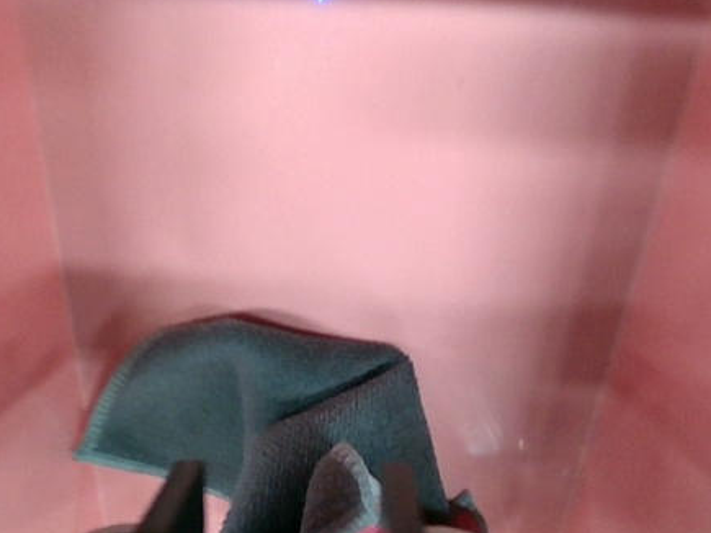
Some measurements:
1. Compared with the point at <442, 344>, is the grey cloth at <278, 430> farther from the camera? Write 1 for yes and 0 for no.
0
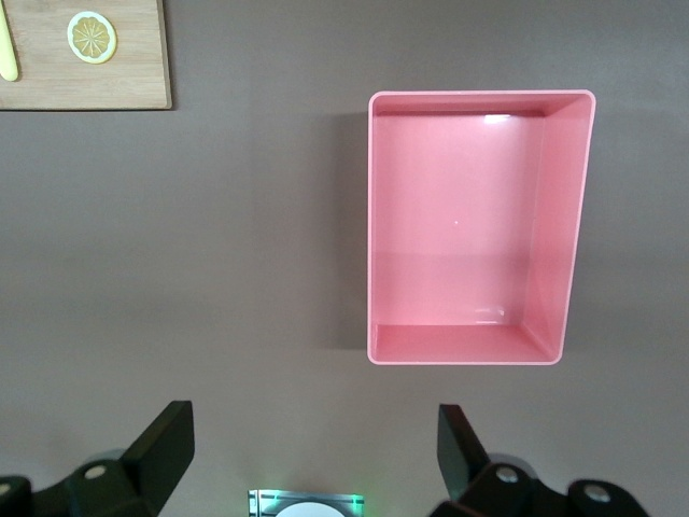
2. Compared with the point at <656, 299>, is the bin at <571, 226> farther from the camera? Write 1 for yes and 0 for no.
0
